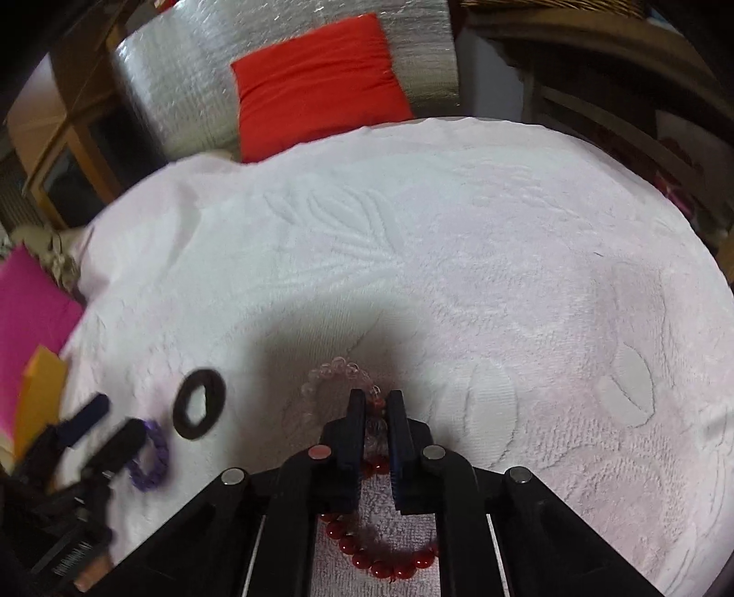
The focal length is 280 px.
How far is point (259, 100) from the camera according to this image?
1.557 feet

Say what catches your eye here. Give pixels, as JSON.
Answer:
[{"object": "clear bracelet", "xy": [319, 378]}]

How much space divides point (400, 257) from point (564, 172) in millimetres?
235

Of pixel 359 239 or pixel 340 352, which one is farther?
pixel 359 239

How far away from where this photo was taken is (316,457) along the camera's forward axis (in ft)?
0.23

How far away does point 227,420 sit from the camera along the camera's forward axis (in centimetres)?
14.2

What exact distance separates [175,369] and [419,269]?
0.19m

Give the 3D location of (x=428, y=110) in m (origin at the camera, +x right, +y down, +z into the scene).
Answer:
(0.167, -0.619, 0.641)

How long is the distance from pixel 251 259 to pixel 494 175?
244 mm

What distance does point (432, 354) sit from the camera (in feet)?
0.46

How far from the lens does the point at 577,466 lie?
94mm

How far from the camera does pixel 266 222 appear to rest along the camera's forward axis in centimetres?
25.7

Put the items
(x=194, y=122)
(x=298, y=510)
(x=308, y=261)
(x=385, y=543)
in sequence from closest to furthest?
(x=298, y=510) < (x=385, y=543) < (x=308, y=261) < (x=194, y=122)

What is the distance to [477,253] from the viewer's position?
0.576ft

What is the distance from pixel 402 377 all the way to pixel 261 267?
0.484ft

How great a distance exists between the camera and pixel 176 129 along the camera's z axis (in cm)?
58.6

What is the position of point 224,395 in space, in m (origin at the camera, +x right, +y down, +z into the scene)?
(-0.088, 0.044, 0.150)

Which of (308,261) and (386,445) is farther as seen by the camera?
(308,261)
